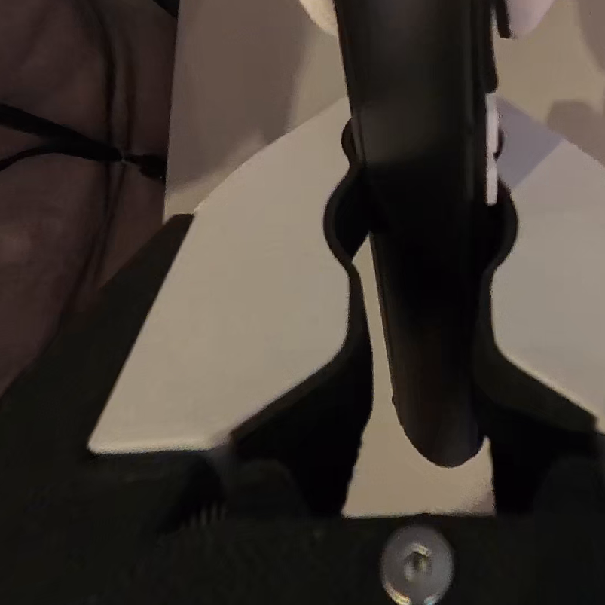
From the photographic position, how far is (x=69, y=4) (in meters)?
0.39

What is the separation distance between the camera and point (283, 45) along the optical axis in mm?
316

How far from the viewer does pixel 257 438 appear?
0.07 meters

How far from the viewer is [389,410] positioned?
30.2 cm

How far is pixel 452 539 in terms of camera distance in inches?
2.27

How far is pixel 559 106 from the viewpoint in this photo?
0.775 ft
